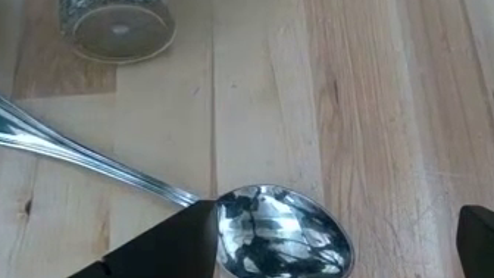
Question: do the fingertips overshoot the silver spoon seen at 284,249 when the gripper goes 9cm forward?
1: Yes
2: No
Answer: 1

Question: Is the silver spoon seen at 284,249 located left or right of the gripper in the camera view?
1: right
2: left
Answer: 2

